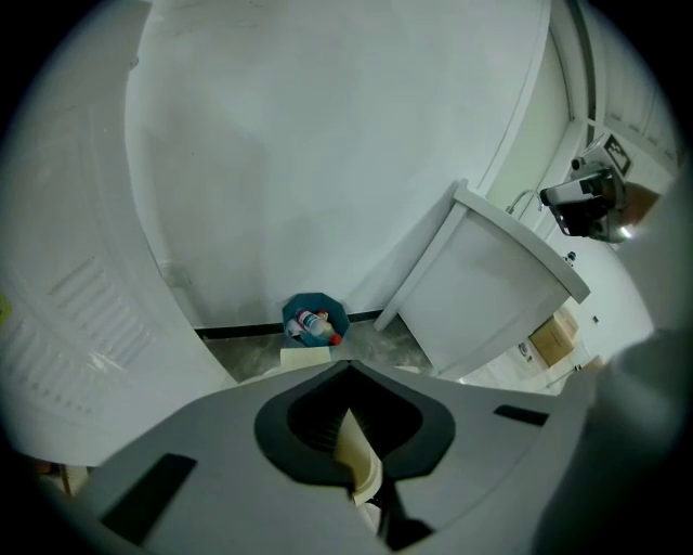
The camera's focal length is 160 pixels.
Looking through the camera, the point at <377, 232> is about 509 millimeters away.
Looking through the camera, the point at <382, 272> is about 672 millimeters away.
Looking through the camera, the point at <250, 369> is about 577 millimeters away.
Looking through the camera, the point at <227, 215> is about 311 millimeters away.
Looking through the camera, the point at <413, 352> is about 825 millimeters away.
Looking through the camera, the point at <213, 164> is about 229 millimeters away.
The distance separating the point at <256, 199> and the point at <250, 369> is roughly 642 millimeters.
